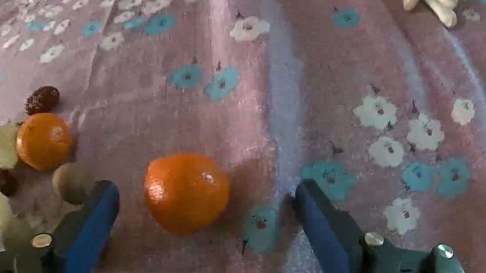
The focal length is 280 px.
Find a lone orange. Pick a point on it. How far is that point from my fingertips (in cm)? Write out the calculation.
Where the fingertips would meet: pixel (208, 187), depth ~ 12.9 cm
Lone orange: pixel (186, 191), depth ~ 9.9 cm
Forward = object depth - fingertip depth = 9.9 - 12.9 = -3.0 cm
Right of the fingertips ~ -0.8 cm
Down from the fingertips ~ -0.7 cm
Straight-line distance = sqrt(forward**2 + right**2 + down**2) = sqrt((-3.0)**2 + (-0.8)**2 + (-0.7)**2) = 3.2 cm
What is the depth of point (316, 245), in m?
0.084
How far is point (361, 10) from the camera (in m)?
0.181
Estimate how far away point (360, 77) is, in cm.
14.9
